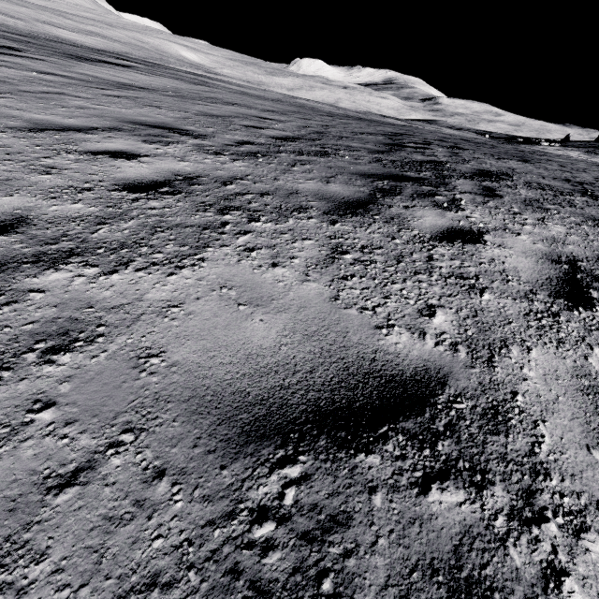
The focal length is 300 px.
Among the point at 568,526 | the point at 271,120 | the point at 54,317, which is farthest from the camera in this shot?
the point at 271,120

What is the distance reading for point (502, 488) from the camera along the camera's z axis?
4.07ft

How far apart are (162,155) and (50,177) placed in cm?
142

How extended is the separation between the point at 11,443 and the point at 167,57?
10775 cm

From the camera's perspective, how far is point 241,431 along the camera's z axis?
1.27 metres

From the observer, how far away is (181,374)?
4.76ft

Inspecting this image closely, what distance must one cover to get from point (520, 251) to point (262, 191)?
278 cm

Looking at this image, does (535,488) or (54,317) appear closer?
(535,488)

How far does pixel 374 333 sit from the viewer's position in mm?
1833

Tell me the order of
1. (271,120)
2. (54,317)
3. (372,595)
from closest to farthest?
(372,595) → (54,317) → (271,120)

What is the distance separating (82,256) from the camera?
6.74 ft

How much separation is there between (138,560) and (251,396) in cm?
66

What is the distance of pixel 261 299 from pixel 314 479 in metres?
1.09

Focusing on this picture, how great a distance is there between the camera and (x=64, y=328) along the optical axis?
1573 mm

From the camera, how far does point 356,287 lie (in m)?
2.17

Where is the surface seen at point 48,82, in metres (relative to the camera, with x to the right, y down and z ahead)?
(-5.71, -4.92, 6.80)

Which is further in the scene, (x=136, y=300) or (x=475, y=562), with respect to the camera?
(x=136, y=300)

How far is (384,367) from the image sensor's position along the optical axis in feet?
5.39

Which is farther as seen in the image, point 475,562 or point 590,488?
point 590,488

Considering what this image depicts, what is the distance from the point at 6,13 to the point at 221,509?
9994 centimetres

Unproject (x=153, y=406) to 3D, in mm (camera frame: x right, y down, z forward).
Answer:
(-638, 466, 1304)

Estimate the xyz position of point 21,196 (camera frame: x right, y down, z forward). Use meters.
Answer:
(-2.38, -0.89, 2.57)

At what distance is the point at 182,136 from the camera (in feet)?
16.3
